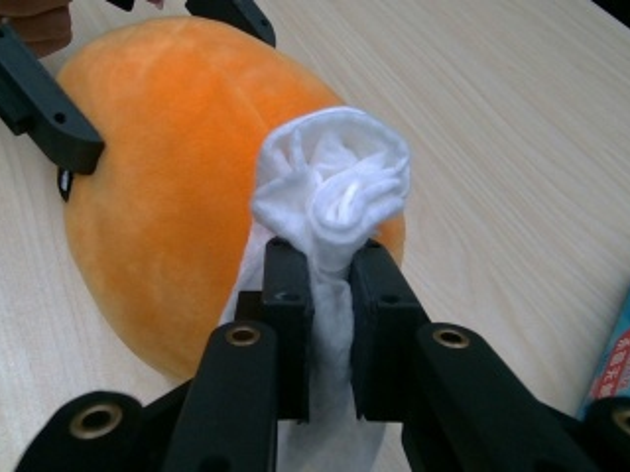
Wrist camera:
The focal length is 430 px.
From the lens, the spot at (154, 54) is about 5 inches away.
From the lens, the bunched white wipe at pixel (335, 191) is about 4 inches away.
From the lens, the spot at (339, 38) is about 13 inches away.
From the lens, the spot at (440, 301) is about 9 inches away.
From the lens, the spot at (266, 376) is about 2 inches away.
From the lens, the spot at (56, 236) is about 8 inches away.
